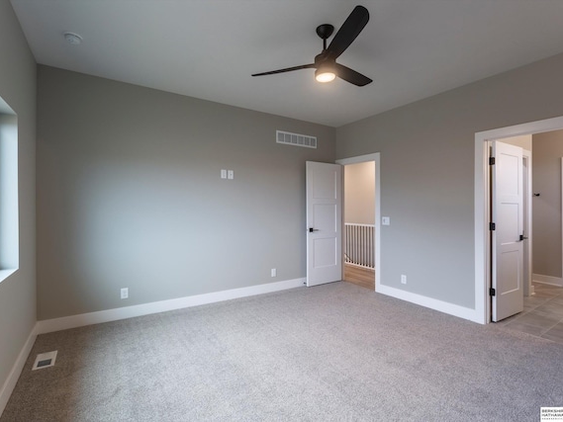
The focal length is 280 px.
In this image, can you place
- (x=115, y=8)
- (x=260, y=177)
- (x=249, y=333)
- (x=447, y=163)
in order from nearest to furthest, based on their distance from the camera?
(x=115, y=8)
(x=249, y=333)
(x=447, y=163)
(x=260, y=177)

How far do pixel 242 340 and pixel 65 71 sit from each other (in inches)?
136

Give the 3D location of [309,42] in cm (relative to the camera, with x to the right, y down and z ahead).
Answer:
(25, -152, 254)

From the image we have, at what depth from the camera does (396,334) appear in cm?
296

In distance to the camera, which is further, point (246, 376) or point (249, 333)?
point (249, 333)

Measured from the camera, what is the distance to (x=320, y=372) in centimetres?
227

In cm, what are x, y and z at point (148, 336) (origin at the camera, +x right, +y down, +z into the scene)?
(-137, 130, 290)

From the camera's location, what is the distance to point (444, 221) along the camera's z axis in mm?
3641

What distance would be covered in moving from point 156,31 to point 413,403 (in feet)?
11.4

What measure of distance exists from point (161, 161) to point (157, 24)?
1659mm

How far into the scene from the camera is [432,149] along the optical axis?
12.3 ft

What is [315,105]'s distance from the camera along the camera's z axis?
4110mm

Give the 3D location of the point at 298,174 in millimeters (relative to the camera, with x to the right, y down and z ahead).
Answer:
(286, -627, 4801)

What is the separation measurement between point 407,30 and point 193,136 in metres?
2.74

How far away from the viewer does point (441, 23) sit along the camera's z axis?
226cm

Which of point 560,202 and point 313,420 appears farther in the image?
point 560,202

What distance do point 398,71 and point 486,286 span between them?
8.73ft

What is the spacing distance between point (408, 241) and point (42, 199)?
455cm

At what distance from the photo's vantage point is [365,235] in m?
6.43

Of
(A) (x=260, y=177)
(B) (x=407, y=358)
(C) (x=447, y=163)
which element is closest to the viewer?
(B) (x=407, y=358)

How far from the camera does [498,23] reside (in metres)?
2.25

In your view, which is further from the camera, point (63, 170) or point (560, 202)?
point (560, 202)

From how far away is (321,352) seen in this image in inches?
102
